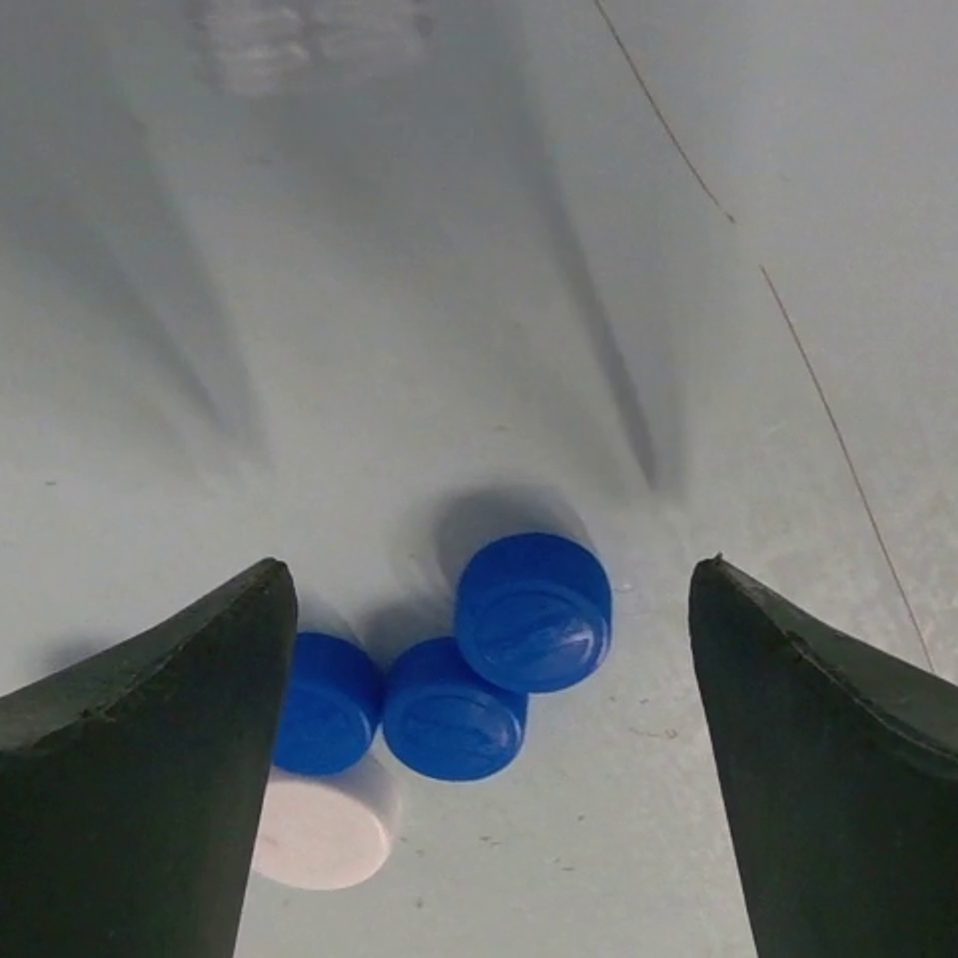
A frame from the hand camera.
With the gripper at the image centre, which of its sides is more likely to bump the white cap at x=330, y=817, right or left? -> left
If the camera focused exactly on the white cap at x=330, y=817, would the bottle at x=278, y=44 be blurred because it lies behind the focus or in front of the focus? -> in front of the focus
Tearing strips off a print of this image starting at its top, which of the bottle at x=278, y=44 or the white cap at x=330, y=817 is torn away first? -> the bottle
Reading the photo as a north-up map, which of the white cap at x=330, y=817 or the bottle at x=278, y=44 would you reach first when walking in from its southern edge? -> the white cap
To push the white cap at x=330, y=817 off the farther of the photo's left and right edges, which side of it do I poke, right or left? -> left
